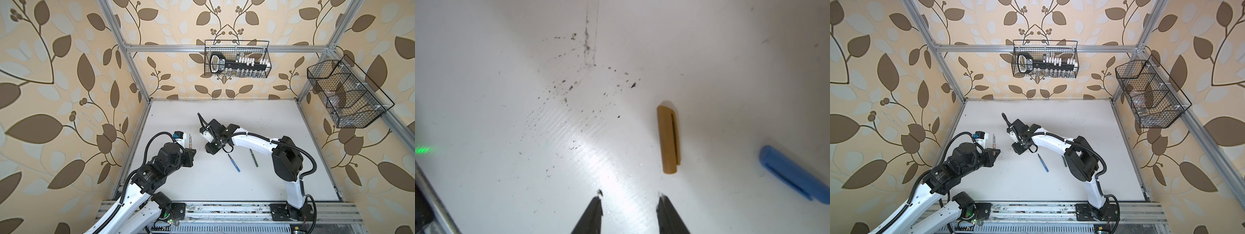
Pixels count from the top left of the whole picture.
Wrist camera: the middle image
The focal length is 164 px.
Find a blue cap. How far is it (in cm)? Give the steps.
Location: (795, 176)
Edge pixels: (789, 186), (803, 168)
Size in the image = √((803 - 789)² + (186 - 168)²) = 23 px
Physical size ≈ 1.8 cm
Depth = focal length × physical size / size in the image = 164 × 1.8 / 23 = 12.8 cm
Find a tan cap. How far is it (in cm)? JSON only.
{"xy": [668, 139], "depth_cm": 15.2}
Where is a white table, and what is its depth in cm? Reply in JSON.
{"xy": [490, 45], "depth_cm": 18.9}
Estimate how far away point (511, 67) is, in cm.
18.6
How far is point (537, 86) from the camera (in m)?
0.181
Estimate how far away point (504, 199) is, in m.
0.195
